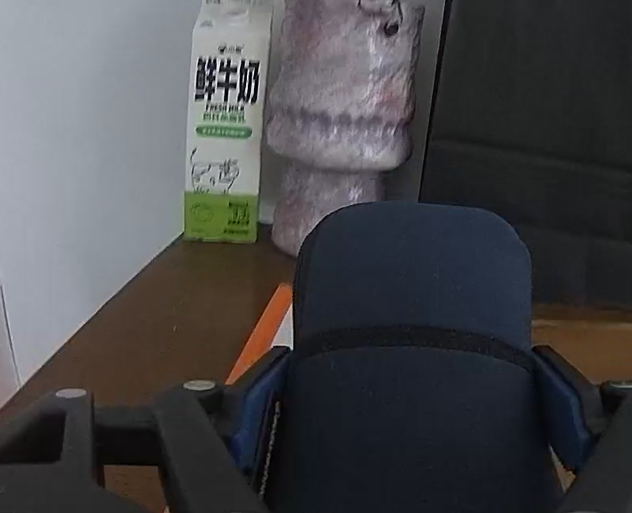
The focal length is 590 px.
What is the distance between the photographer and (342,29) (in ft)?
1.485

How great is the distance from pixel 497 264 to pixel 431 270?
0.055 ft

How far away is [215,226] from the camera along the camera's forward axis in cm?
57.0

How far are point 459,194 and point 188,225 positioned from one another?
0.260m

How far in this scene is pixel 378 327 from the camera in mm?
129

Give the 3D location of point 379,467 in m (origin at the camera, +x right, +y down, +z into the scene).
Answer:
(0.011, 0.041, 0.109)

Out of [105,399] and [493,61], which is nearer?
[105,399]

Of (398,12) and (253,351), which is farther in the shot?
(398,12)

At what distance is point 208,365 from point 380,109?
0.825ft

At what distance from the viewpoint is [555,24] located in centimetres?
43.5

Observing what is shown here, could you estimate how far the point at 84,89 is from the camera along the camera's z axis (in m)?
0.655

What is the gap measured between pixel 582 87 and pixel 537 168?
0.081m

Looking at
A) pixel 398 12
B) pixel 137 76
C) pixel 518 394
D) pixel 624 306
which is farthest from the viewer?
pixel 137 76

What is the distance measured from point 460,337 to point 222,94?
446mm

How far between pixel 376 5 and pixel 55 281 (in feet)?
1.889

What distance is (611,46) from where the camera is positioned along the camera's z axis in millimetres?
427

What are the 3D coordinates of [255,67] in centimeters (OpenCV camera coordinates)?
(-5.8, -16.9, 51.4)

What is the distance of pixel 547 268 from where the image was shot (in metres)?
0.500

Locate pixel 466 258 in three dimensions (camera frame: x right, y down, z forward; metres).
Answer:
(0.036, 0.001, 0.139)

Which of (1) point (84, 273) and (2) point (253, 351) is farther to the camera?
(1) point (84, 273)

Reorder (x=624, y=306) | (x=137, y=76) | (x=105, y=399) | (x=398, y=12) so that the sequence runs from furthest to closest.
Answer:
1. (x=137, y=76)
2. (x=624, y=306)
3. (x=398, y=12)
4. (x=105, y=399)

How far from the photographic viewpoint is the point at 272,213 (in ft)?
1.972

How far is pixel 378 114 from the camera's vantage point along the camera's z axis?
19.01 inches
